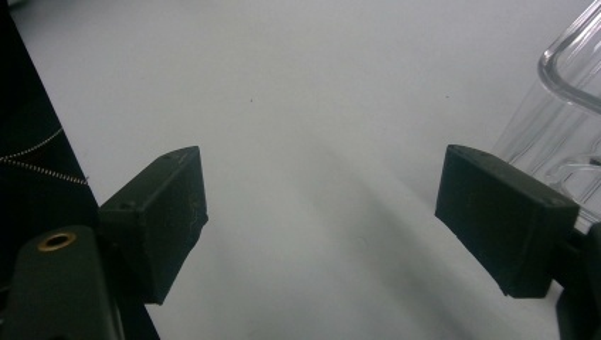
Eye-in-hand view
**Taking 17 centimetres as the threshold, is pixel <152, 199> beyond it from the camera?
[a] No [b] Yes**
[a] No

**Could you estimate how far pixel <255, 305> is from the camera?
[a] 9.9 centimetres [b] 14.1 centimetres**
[b] 14.1 centimetres

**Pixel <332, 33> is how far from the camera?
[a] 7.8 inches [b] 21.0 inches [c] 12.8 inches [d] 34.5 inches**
[a] 7.8 inches

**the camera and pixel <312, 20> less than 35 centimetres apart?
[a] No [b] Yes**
[b] Yes

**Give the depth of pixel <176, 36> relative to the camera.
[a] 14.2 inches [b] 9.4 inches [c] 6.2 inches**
[b] 9.4 inches

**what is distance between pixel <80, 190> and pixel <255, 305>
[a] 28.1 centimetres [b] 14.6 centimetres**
[b] 14.6 centimetres

